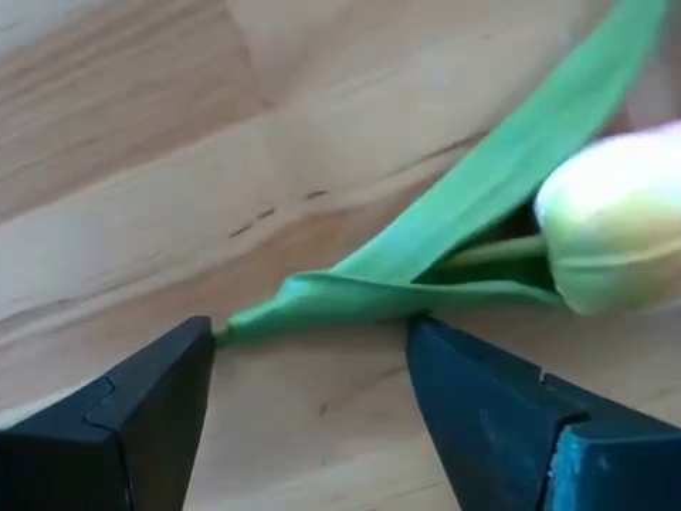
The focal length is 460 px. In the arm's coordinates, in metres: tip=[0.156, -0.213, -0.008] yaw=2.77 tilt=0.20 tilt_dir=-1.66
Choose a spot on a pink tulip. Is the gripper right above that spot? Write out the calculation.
Pink tulip: at (630, 226)
Going straight down, the gripper lands at: (317, 331)
Offset right in the image ≈ 0.057 m
Offset up in the image ≈ 0.028 m
Image right, in the arm's axes = (cos(yaw), sin(yaw)) = (cos(2.77), sin(2.77)) = (-0.932, 0.363)
Image up, in the arm's axes = (-sin(yaw), cos(yaw)) = (-0.363, -0.932)
Move = offset right · image right + offset up · image up = 0.057 · (-0.932, 0.363) + 0.028 · (-0.363, -0.932) = (-0.063, -0.005) m
Goal = tip + move = (0.156, -0.213) + (-0.063, -0.005) = (0.093, -0.218) m
Length of the move = √((-0.063)² + (-0.005)²) = 0.063 m
Lined up (within 0.02 m)? 0.063 ≥ 0.02, so no
